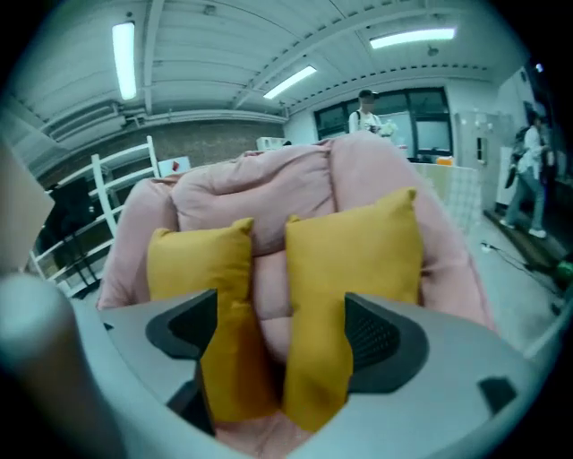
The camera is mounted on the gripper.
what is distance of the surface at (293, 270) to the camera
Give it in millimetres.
171 millimetres
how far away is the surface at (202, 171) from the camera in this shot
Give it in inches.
10.1 inches
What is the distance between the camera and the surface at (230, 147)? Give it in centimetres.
287.3 centimetres
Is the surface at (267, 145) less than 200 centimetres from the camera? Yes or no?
no
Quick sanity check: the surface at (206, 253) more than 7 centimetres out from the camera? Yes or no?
yes
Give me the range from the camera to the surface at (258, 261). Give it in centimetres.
26.8 centimetres
